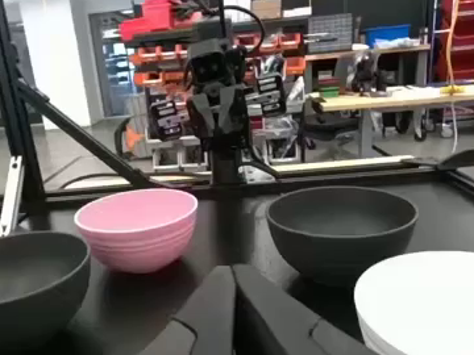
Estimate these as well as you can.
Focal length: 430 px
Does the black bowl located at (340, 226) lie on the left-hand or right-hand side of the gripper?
right
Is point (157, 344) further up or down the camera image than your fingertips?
down
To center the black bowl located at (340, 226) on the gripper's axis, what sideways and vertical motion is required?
17.3 cm right; 14.6 cm down
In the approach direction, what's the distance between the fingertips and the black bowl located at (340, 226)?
38.5 cm
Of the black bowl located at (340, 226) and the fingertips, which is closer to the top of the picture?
the black bowl located at (340, 226)
